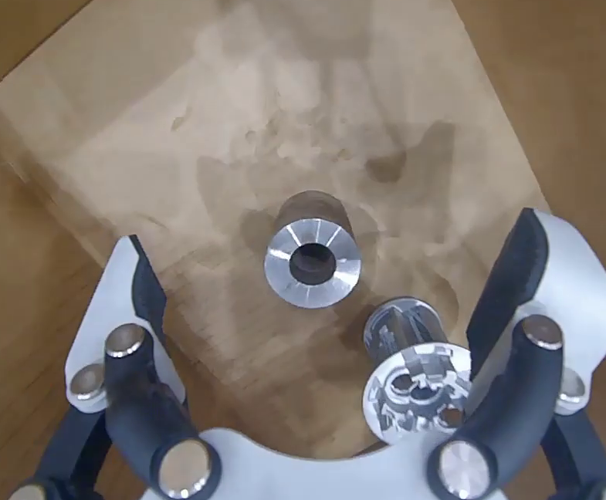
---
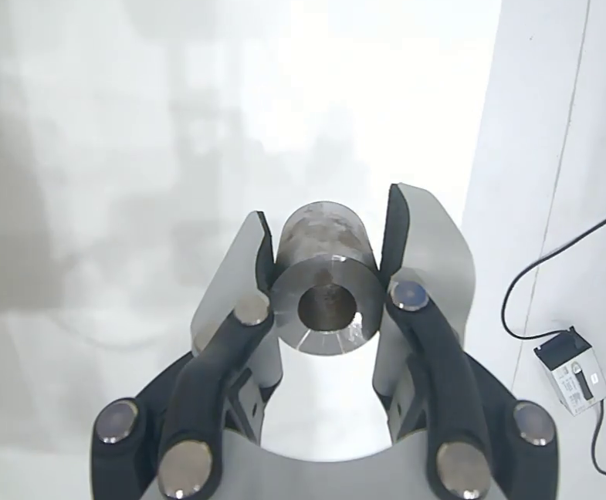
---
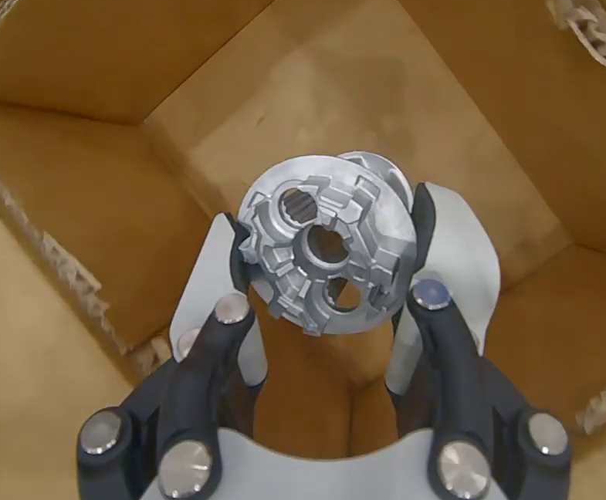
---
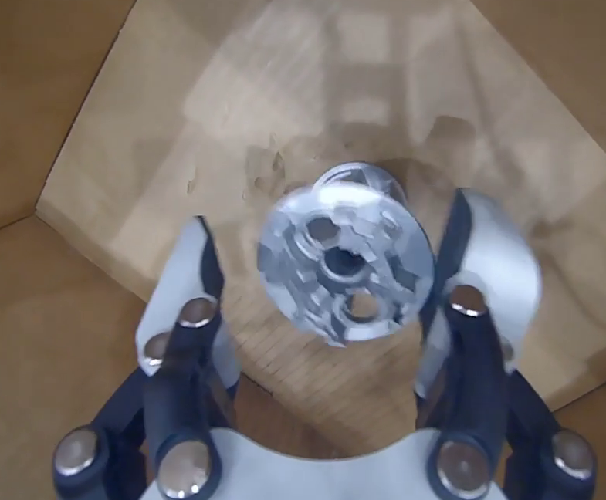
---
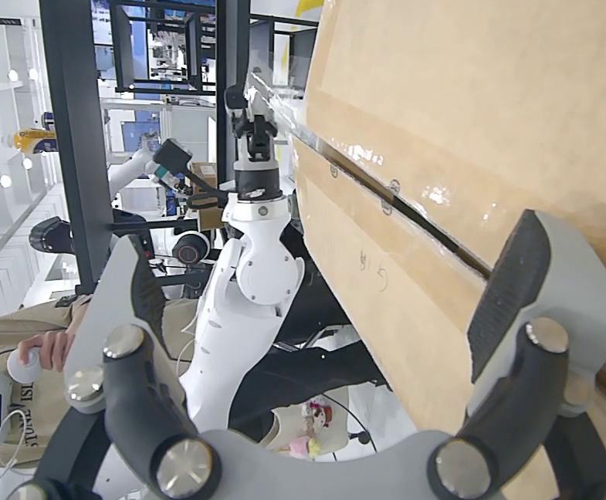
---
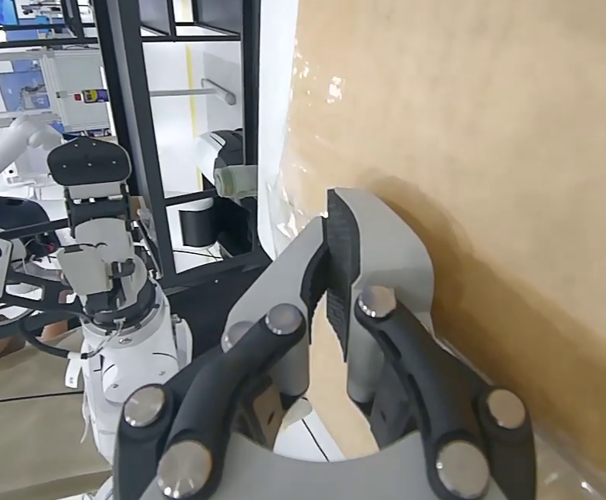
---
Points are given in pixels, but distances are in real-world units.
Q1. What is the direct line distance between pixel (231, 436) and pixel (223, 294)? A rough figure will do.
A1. Best guess: 34 inches.

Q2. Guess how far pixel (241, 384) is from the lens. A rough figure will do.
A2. About 3 inches from the camera.

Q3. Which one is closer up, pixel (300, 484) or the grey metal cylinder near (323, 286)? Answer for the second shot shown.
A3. Pixel (300, 484).

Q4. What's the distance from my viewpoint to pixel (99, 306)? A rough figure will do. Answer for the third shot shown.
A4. About 7 inches from the camera.

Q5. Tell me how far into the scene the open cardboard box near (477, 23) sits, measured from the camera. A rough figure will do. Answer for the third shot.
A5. 7 inches.

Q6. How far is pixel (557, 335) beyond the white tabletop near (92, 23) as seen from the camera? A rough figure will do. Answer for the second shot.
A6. Looks like 31 inches.

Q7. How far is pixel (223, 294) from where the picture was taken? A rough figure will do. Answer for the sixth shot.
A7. Roughly 36 inches from the viewpoint.

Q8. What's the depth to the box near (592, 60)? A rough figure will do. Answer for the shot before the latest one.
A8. Roughly 3 inches from the viewpoint.

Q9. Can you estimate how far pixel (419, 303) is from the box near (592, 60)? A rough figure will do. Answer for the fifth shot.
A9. Approximately 5 inches.

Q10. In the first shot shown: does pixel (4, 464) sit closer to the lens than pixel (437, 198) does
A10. yep

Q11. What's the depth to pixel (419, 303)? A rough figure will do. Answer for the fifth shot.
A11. I'd say 7 inches.

